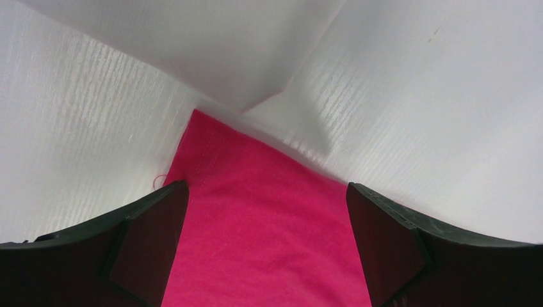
Q: For my depth test, please say which of pixel (295, 279) and pixel (456, 21) is the farther object.
A: pixel (295, 279)
Q: Does pixel (460, 125) appear closer to the camera than pixel (278, 62) in this picture? Return a boolean.
A: false
Q: Measure how far pixel (456, 21) and pixel (460, 125) are from each other.
A: roughly 6.3 centimetres
